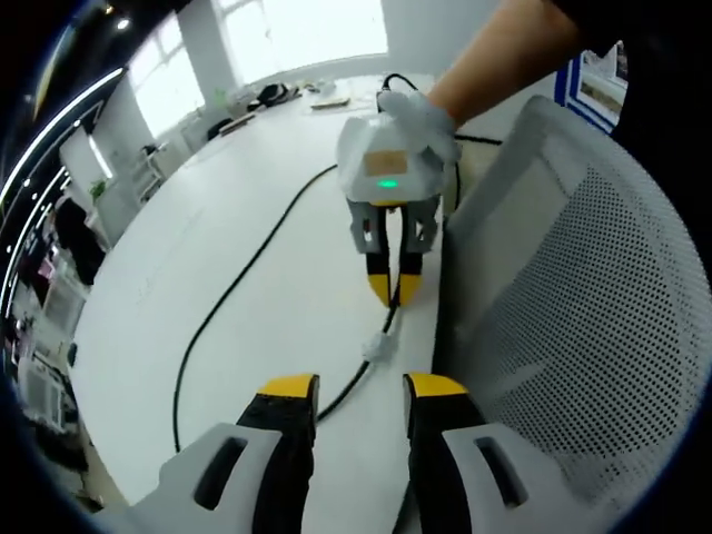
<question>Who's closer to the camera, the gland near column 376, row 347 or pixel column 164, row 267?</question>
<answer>The gland near column 376, row 347.</answer>
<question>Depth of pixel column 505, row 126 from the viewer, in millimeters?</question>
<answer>1658 mm.</answer>
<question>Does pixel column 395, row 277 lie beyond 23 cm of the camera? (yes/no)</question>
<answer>Yes.</answer>
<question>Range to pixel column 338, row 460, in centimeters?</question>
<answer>17.8 cm.</answer>
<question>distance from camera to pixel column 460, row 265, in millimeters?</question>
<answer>283 mm.</answer>
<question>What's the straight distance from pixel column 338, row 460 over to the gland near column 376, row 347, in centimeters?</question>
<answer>13.0 cm.</answer>
